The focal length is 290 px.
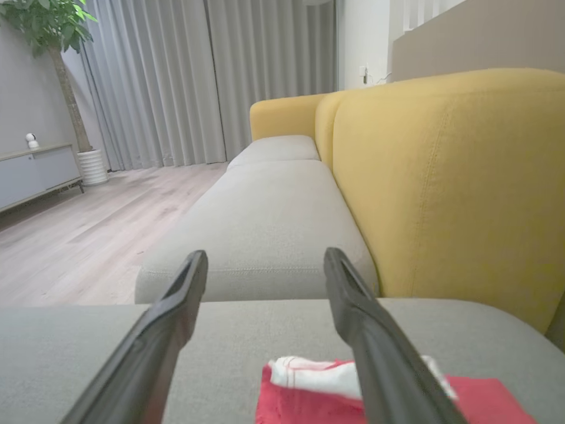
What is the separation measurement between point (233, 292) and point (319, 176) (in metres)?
0.759

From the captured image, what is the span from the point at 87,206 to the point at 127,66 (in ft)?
6.749

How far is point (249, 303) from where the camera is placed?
472mm

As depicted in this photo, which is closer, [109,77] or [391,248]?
[391,248]

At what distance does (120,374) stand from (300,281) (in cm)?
56.4

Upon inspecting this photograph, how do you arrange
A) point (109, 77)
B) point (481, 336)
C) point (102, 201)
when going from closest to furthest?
1. point (481, 336)
2. point (102, 201)
3. point (109, 77)

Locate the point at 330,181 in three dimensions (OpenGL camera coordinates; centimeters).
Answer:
(19.2, 12.1, -120.3)

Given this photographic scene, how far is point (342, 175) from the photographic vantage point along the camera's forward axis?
4.062 feet

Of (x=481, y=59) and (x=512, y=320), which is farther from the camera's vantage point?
(x=481, y=59)

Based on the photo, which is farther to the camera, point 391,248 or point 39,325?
point 391,248

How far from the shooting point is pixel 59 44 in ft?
9.197

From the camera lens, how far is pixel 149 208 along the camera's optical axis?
2.194 meters

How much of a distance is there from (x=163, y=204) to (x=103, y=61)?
249.7cm

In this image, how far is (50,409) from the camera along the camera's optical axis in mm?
271

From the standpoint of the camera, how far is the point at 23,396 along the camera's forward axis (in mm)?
286

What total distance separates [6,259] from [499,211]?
220.7cm

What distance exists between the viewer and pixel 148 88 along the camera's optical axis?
3595 millimetres

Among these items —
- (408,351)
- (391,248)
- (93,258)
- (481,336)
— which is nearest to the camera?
(408,351)

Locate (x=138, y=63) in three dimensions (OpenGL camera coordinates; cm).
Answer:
(-173.9, 178.9, -349.5)

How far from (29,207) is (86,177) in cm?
68.0

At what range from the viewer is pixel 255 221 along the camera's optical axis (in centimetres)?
78.9

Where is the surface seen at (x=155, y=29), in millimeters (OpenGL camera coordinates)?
(-1472, 2110, -3368)

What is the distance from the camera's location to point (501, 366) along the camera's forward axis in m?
0.325
